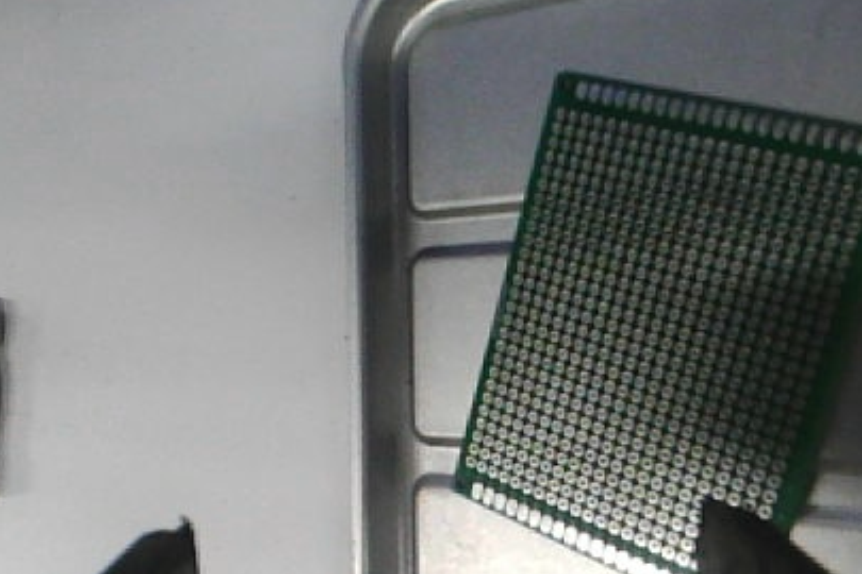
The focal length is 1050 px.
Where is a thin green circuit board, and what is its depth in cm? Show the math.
Position in the image: (699, 245)
Edges: (619, 566), (737, 105)
Size in the image = √((737 - 619)² + (566 - 105)²) = 476 px
Actual size ≈ 7.9 cm
Depth = focal length · actual size / size in the image = 1050 · 7.9 / 476 = 17.4 cm
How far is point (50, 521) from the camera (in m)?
0.276
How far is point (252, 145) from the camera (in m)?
0.234
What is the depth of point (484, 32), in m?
0.196
